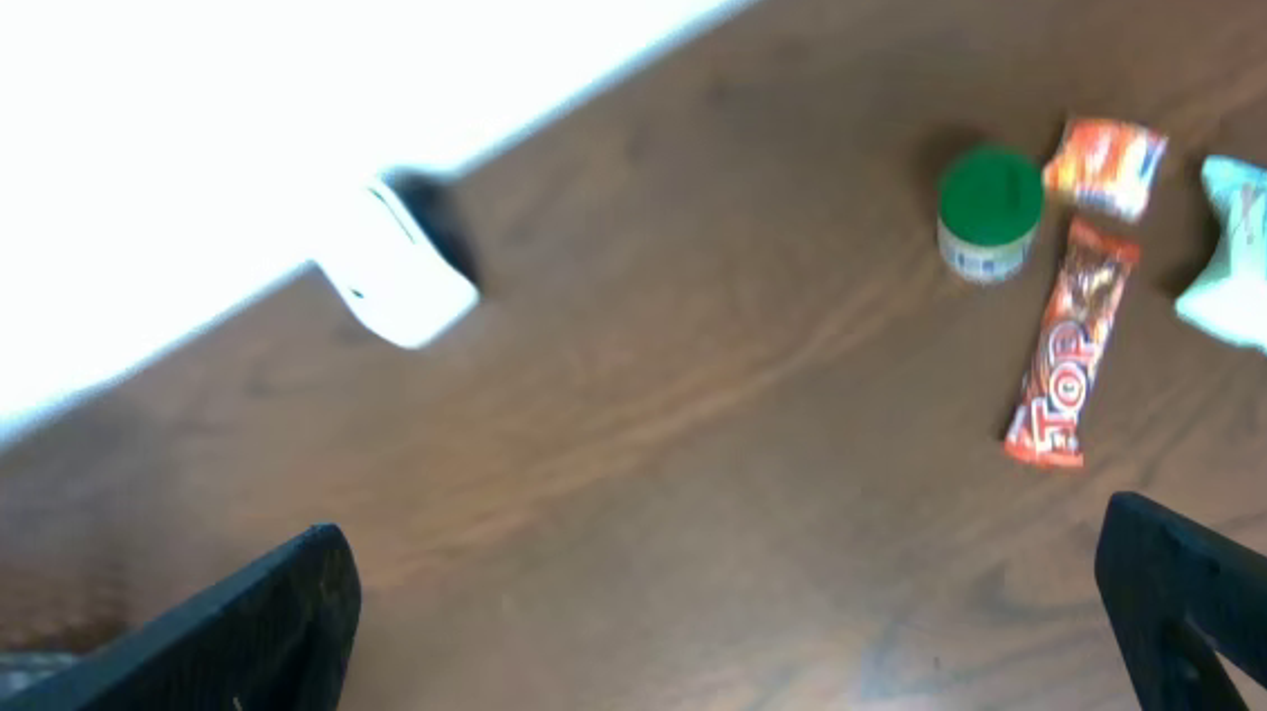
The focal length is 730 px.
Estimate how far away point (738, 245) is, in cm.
61.5
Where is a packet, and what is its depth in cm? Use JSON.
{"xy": [1247, 297], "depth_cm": 45.2}
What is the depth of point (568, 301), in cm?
64.3
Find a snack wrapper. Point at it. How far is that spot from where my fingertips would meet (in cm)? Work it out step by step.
Where the fingertips would meet: pixel (709, 571), depth ≈ 9.5 cm
Snack wrapper: pixel (1099, 263), depth ≈ 51.7 cm
Ahead = object depth − fingertip depth = 51.7 − 9.5 = 42.2 cm
Right of the fingertips ≈ 27.8 cm
Down from the fingertips ≈ -6.4 cm
Straight-line distance = √(ahead² + right² + down²) = √(42.2² + 27.8² + (-6.4)²) = 50.9 cm
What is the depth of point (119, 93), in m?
0.533
